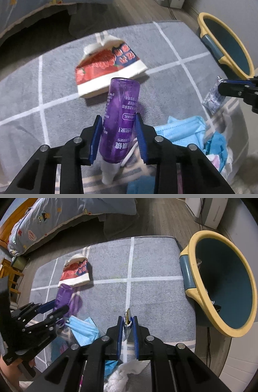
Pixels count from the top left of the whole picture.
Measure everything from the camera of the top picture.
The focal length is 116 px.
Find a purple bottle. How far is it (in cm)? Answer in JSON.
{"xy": [122, 115], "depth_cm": 10.4}
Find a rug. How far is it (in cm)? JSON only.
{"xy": [25, 96], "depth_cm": 14.9}
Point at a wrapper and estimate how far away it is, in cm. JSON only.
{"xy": [214, 98], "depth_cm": 12.8}
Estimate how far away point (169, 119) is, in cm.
14.3
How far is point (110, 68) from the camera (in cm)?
15.5
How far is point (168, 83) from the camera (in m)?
0.169
